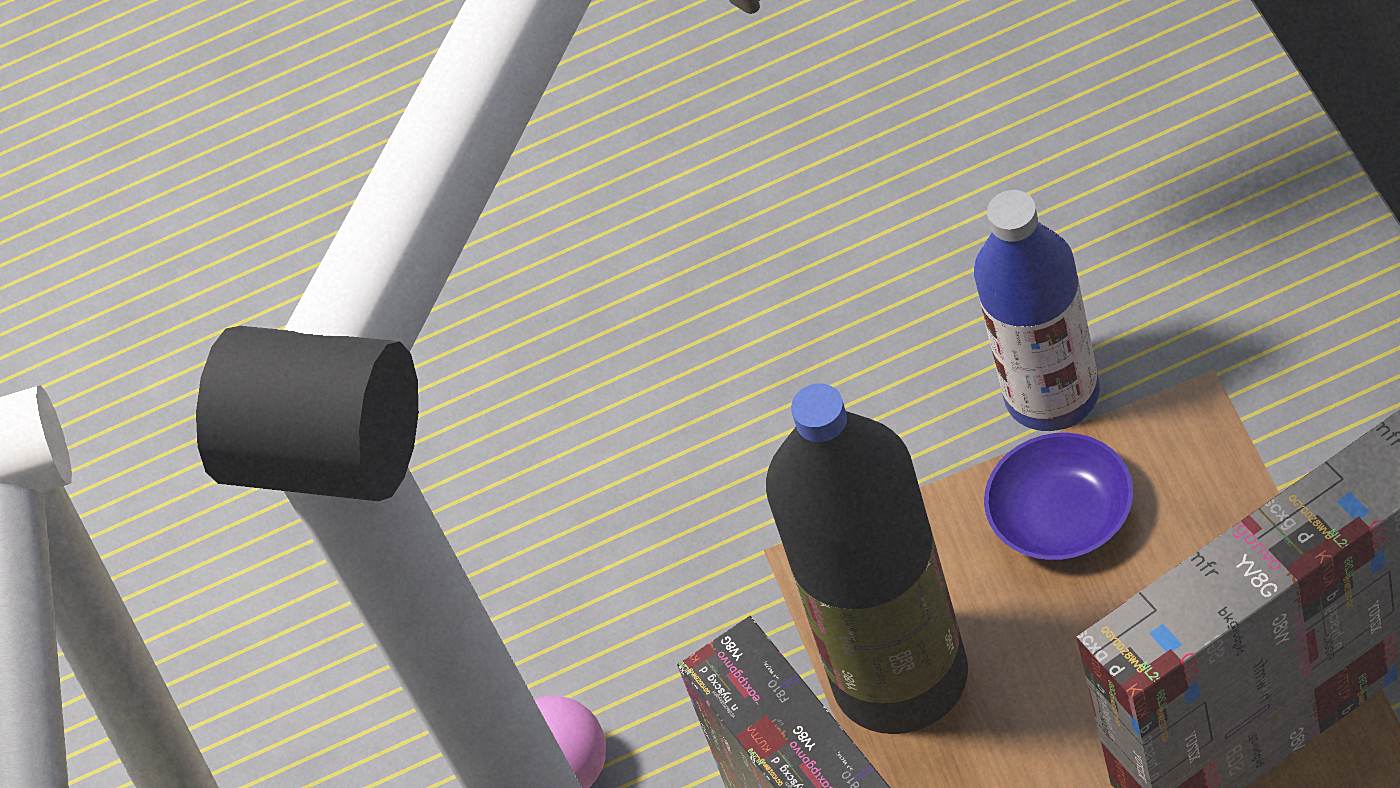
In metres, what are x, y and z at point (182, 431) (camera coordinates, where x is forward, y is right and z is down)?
(2.830, -0.355, 0.026)

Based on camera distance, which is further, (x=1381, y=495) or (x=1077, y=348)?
(x=1077, y=348)

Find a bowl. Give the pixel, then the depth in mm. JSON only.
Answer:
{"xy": [1058, 496], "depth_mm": 2660}

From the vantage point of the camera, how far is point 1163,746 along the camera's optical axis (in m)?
2.423

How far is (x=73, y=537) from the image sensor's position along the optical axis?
2268 millimetres

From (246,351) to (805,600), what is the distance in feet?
2.287

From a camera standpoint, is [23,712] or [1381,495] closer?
[23,712]

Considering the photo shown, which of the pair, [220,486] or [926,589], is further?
[220,486]

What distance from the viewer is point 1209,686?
240.7 cm

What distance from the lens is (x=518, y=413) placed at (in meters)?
2.784

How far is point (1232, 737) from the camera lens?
246.7 cm

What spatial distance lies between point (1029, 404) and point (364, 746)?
48.4 cm

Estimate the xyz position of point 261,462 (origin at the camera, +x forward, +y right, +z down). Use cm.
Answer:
(186.3, -19.8, 3.1)

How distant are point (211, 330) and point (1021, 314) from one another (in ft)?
2.017

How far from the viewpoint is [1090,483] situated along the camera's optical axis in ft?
8.727

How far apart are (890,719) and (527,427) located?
0.358m

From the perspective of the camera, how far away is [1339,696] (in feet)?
8.246

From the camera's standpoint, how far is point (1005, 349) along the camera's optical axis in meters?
2.628
